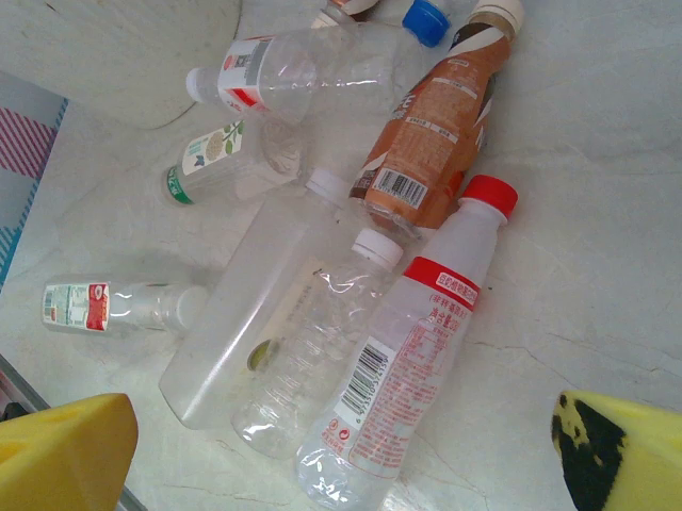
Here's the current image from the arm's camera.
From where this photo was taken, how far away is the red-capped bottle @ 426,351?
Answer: 0.218m
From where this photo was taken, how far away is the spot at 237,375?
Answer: 0.289m
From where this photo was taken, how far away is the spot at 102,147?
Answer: 0.549m
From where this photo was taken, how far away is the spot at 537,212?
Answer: 0.250m
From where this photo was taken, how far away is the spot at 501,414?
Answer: 0.238m
